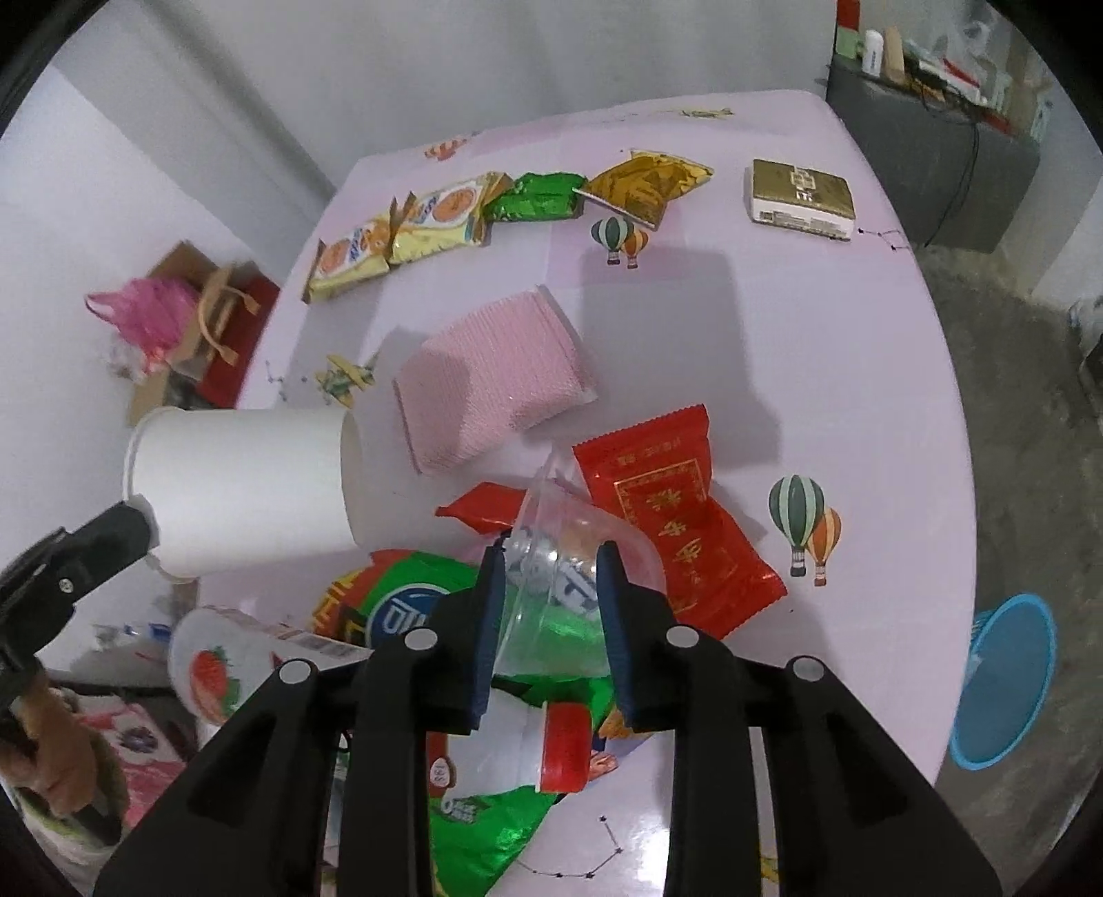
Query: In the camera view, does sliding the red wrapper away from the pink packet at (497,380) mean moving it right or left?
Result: Right.
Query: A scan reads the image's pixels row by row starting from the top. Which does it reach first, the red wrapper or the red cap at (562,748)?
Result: The red wrapper.
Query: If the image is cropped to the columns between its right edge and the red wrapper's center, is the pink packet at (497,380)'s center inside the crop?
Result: No.
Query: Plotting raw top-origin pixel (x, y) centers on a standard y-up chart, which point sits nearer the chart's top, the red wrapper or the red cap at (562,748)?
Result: The red cap.
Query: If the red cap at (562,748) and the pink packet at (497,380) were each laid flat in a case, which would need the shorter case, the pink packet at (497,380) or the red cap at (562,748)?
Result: The red cap.
